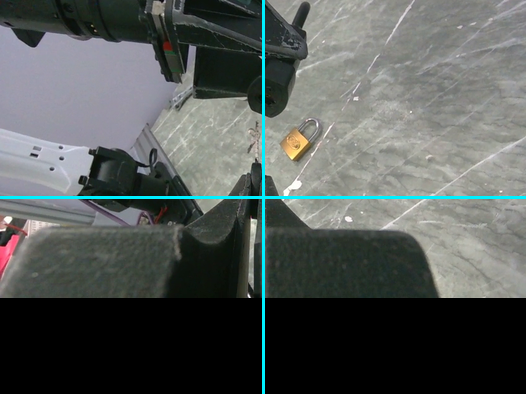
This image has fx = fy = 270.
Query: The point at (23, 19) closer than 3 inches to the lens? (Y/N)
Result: N.
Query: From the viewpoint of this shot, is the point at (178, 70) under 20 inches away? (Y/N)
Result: Y.
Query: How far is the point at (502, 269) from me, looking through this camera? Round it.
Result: 7 inches, roughly.
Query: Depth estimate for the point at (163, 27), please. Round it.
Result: 6 inches.
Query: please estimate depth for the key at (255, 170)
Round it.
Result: 6 inches from the camera.
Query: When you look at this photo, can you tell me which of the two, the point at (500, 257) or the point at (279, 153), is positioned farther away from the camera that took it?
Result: The point at (279, 153), I'd say.
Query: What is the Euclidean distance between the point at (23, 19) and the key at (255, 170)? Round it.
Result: That's roughly 7 inches.
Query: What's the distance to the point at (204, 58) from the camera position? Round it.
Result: About 9 inches.
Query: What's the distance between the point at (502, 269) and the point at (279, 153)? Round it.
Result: roughly 10 inches
